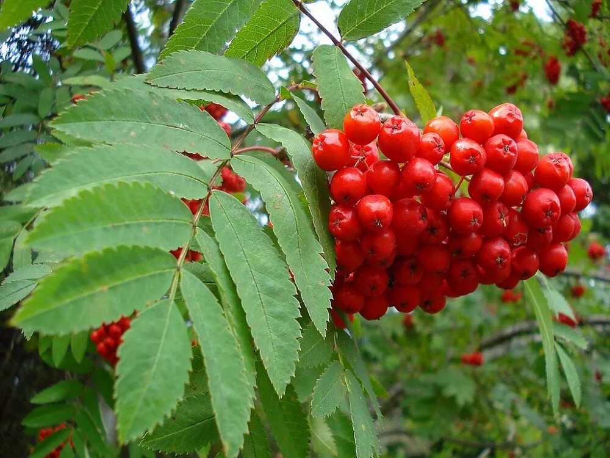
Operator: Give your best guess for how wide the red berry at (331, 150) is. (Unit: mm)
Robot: 11 mm wide.
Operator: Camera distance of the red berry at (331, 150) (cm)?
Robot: Roughly 22.8 cm.
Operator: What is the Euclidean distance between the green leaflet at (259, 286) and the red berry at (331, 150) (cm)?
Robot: Best guess: 4.9 cm.
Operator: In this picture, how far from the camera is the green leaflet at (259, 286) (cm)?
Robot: It's roughly 20.3 cm from the lens.
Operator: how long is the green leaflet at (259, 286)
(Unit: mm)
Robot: That's around 51 mm.
